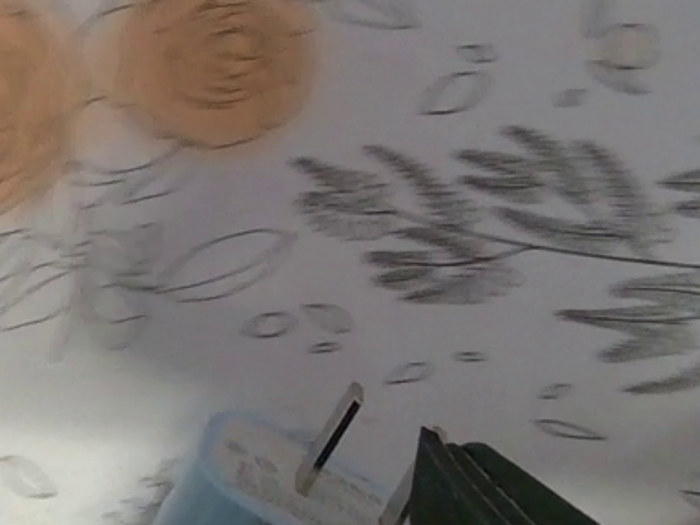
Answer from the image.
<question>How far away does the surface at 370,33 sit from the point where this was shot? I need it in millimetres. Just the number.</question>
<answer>110</answer>
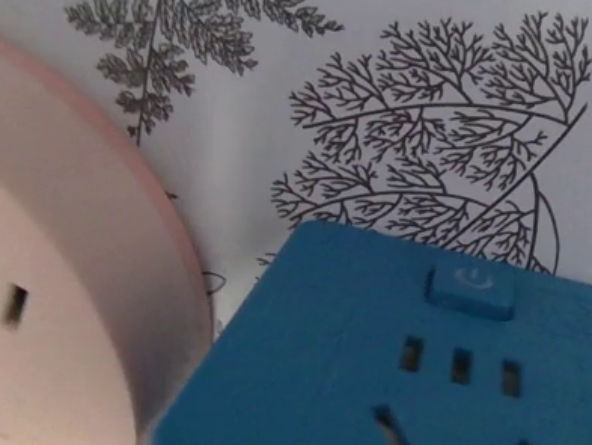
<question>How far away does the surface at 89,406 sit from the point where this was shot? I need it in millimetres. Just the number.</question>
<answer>103</answer>
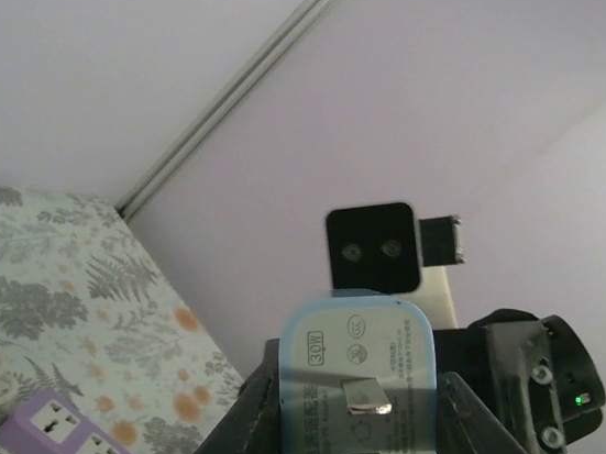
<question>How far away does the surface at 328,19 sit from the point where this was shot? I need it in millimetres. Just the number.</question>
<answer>796</answer>
